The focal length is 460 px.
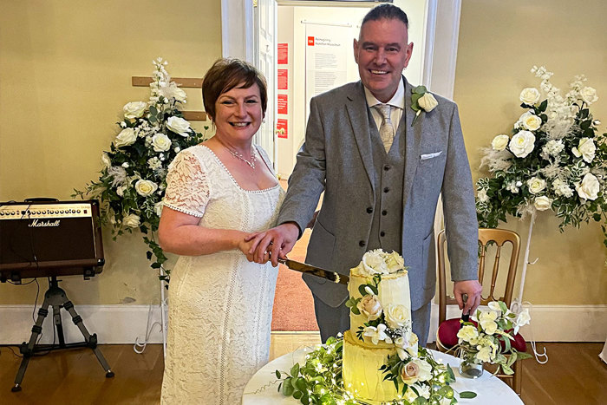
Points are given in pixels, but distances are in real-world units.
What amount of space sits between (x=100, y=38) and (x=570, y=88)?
8.99ft

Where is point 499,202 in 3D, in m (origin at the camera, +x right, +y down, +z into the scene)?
(1.15, 0.00, 2.70)

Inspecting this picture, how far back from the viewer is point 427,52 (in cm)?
267

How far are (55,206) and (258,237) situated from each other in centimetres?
172

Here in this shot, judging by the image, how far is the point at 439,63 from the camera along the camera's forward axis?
268 cm

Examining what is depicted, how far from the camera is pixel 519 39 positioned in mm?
2693

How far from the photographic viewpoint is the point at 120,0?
257 centimetres

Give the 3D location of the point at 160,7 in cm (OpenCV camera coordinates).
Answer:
(-80, -109, 260)

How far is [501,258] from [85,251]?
98.5 inches

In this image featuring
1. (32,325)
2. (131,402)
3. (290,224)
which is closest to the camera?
(290,224)

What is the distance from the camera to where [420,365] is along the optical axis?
39.9 inches

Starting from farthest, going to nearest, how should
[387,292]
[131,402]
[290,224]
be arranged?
[131,402], [290,224], [387,292]

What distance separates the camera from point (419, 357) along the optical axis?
3.65ft

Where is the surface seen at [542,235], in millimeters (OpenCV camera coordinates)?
(1528, 211, 2961)

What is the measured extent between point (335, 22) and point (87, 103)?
4731mm

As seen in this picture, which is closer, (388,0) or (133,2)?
(133,2)

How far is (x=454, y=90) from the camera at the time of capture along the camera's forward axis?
9.05 ft

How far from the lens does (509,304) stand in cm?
223

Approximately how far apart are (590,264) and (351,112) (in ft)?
7.71

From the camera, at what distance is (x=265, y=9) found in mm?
3156

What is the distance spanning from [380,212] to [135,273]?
1.94 meters

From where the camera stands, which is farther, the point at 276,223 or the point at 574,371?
the point at 574,371
